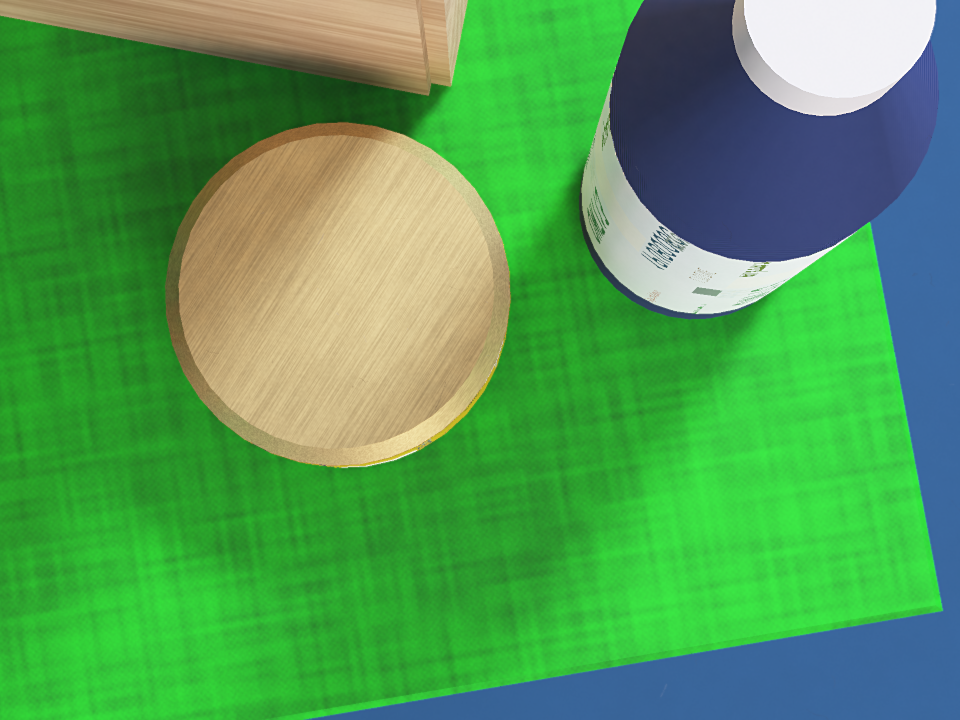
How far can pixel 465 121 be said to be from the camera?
467 mm

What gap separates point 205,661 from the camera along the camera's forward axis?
45.6cm

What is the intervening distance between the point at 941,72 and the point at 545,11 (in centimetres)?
80.4

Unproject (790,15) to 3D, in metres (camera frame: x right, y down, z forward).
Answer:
(0.048, -0.054, 0.274)

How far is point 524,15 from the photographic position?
0.469 m

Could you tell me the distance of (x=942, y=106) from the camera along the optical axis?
1.205 meters

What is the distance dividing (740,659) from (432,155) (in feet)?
2.648

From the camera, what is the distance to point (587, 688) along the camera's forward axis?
1176 mm

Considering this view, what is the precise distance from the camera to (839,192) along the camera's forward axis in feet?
1.037

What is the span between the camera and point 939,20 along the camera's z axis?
121.0cm

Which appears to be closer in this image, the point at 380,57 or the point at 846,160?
the point at 846,160

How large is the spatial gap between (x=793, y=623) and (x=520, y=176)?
13.7 cm

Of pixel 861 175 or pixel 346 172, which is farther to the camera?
pixel 346 172

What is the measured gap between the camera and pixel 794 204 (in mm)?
317

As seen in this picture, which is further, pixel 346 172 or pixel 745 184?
pixel 346 172

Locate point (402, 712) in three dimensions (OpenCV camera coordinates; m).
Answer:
(-0.052, 0.236, 1.175)

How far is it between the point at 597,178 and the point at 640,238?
2.4 centimetres
